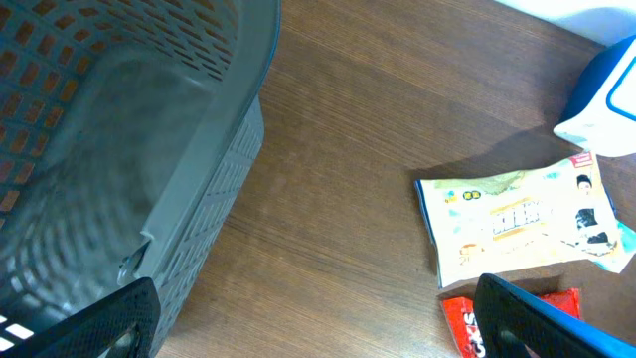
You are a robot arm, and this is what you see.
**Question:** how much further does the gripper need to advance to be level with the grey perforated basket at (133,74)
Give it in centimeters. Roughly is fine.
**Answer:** 35 centimeters

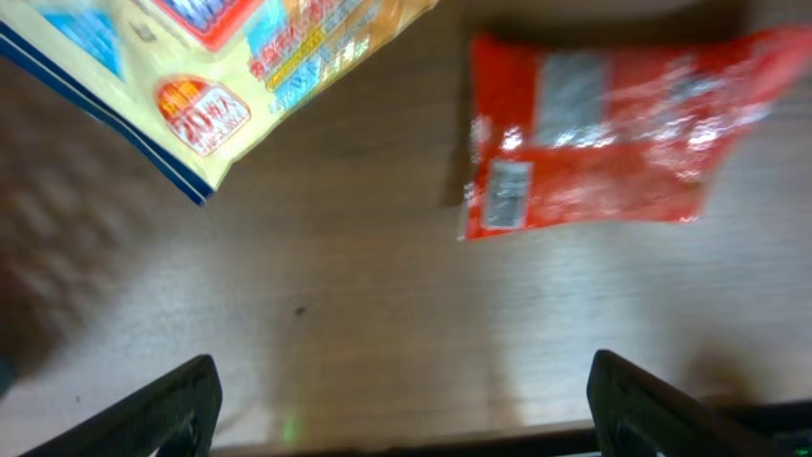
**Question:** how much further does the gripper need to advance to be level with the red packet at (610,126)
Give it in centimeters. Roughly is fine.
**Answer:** 14 centimeters

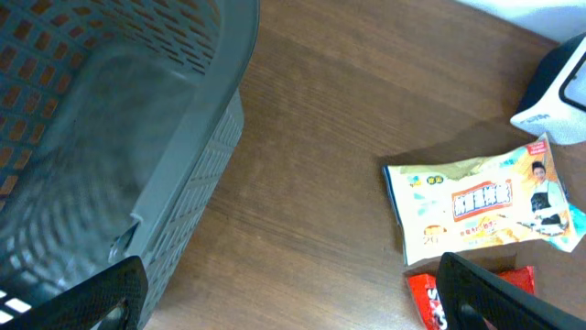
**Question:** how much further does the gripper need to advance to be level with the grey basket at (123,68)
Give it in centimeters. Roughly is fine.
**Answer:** 35 centimeters

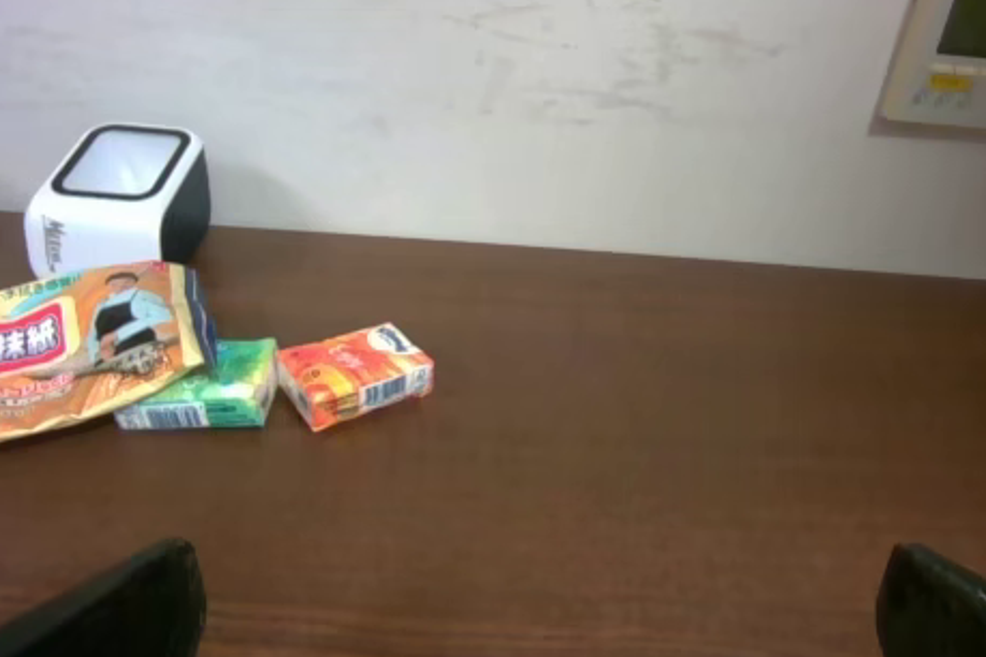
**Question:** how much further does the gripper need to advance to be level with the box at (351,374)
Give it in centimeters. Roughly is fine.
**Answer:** 27 centimeters

